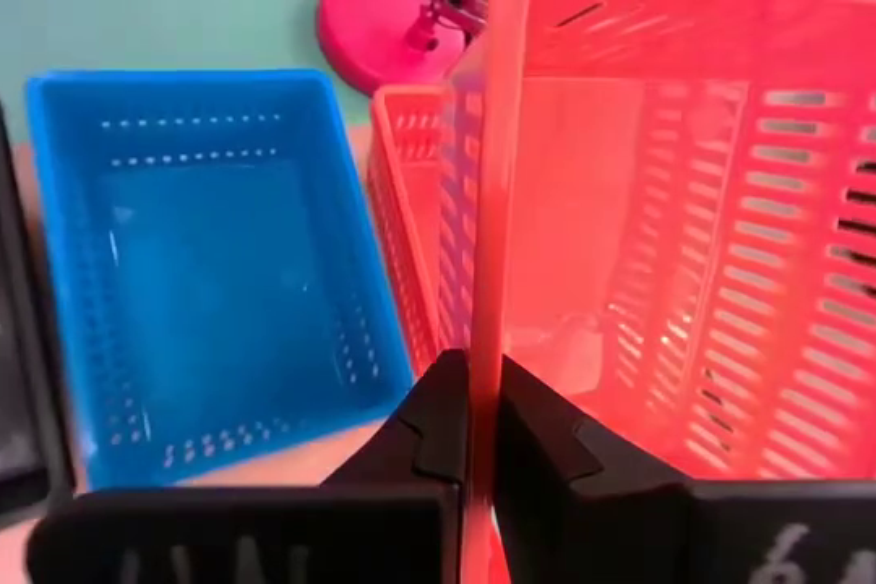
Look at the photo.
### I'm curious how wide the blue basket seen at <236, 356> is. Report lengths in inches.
Around 4.7 in, I'd say.

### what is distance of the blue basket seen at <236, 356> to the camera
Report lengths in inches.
It's about 9.9 in away.

